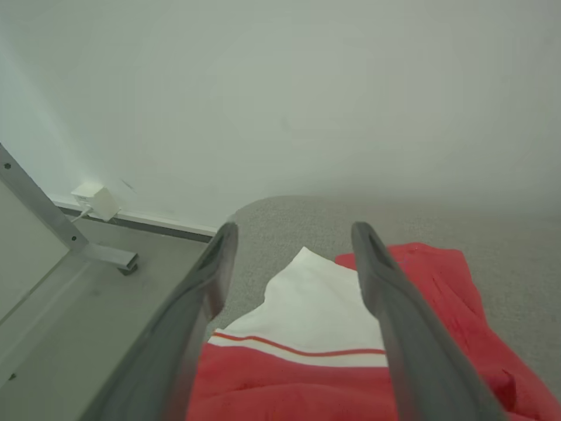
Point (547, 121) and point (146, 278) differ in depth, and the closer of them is point (547, 121).
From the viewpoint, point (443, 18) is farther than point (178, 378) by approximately 25.1 centimetres.
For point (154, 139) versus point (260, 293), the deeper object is point (154, 139).
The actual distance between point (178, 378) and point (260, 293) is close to 20.8 centimetres.
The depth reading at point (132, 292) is 74.9 centimetres.
